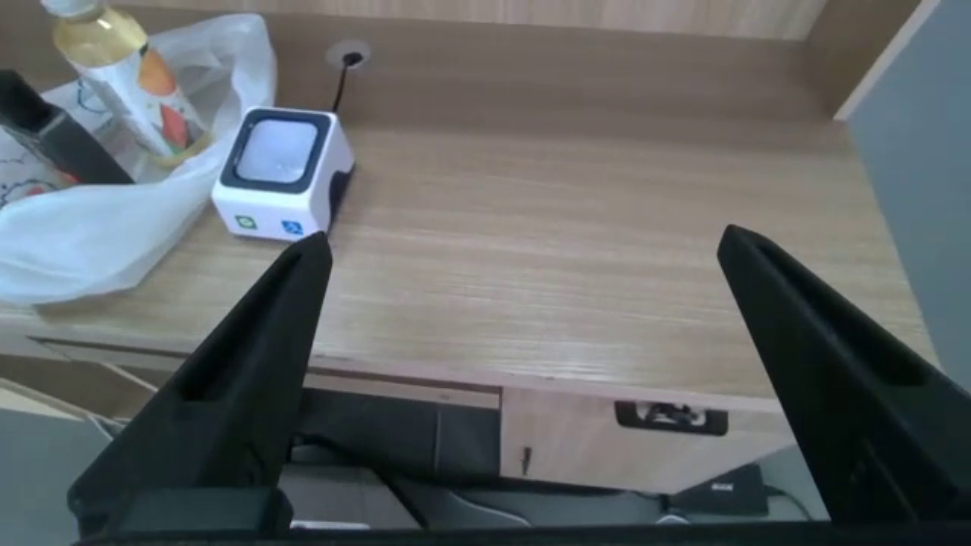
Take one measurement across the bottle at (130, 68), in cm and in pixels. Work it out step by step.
Physical size ≈ 6.4 cm
Endpoints: (97, 95), (153, 50)
Size in the image = √((153 − 97)² + (95 − 50)²) = 72 px
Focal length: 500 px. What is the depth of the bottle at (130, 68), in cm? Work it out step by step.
Depth = focal length × physical size / size in the image = 500 × 6.4 / 72 = 44.4 cm
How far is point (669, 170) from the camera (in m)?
0.526
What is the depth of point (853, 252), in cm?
47.5
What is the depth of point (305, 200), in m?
0.430
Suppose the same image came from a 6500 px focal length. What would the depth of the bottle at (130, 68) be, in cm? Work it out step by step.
Depth = focal length × physical size / size in the image = 6500 × 6.4 / 72 = 577.8 cm
